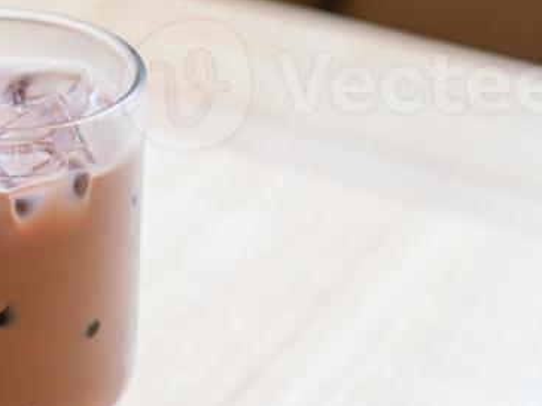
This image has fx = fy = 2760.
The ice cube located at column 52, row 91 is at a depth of 74.5 cm.
